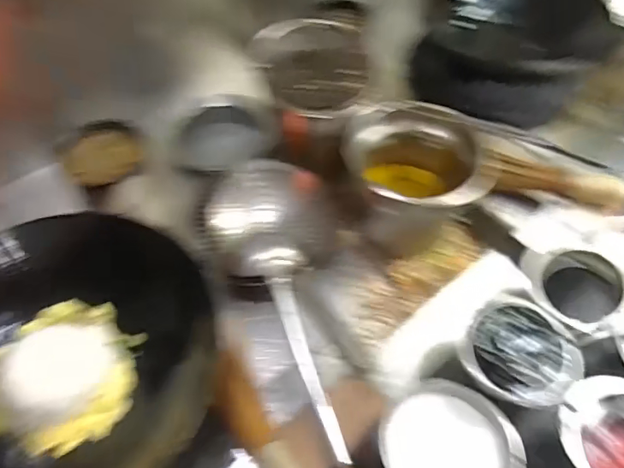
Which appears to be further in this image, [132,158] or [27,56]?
[27,56]

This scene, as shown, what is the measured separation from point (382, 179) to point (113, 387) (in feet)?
1.933

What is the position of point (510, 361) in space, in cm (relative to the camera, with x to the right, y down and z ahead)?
(28.1, 18.0, 70.9)

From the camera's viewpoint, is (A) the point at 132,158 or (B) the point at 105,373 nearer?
(B) the point at 105,373

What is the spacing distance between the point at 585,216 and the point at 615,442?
0.459 meters

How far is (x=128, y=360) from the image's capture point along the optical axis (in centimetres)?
70.1

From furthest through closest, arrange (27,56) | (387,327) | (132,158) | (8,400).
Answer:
(27,56) → (132,158) → (387,327) → (8,400)

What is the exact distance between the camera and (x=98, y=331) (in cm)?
71.4

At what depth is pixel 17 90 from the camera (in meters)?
1.398

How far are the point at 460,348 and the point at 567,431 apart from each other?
161 mm

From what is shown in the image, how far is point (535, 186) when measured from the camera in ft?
3.369

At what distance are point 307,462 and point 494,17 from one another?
1.175 metres

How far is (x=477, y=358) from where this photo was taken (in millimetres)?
706

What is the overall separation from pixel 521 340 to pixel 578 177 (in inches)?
18.14

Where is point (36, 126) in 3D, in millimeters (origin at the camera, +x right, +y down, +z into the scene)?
(-828, -325, 1457)

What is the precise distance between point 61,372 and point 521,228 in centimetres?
82.0

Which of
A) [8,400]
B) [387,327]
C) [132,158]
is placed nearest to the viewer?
[8,400]

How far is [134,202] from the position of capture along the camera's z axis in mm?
1040

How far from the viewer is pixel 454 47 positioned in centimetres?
118.0

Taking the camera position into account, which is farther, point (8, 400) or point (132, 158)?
point (132, 158)

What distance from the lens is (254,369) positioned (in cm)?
80.3

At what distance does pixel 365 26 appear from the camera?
3.989ft

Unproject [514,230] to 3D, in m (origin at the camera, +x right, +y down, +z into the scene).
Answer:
(0.389, -0.007, 0.954)
